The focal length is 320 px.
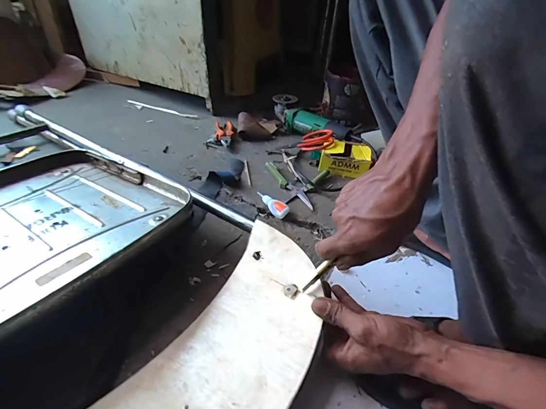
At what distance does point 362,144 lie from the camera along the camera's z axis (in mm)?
798

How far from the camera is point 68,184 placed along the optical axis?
1.868 feet

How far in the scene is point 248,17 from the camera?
1.04 meters

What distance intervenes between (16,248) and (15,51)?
1.03 m

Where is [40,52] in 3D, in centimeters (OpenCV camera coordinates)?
(-83.1, -54.5, 114.2)

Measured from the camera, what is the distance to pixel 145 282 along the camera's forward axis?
42.1 cm

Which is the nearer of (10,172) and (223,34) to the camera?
(10,172)

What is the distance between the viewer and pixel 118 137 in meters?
0.82

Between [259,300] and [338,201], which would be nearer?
[338,201]

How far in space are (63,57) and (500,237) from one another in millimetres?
1390

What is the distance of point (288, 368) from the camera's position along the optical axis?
33.2cm

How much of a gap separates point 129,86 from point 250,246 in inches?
35.93

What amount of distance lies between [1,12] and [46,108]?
16.82 inches

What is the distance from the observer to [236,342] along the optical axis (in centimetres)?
37.1

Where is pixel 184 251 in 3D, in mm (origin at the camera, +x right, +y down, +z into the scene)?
(-145, 78, 524)

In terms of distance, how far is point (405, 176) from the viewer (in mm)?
302

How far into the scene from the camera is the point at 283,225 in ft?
2.00

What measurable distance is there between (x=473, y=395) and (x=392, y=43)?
1.296 ft

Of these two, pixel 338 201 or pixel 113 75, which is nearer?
pixel 338 201

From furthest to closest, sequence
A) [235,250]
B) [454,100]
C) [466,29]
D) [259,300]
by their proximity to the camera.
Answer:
[235,250]
[259,300]
[454,100]
[466,29]

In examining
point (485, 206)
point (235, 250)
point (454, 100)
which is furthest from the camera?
point (235, 250)

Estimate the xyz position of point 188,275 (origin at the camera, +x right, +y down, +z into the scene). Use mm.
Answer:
(-130, 108, 490)

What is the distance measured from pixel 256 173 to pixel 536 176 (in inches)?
24.16
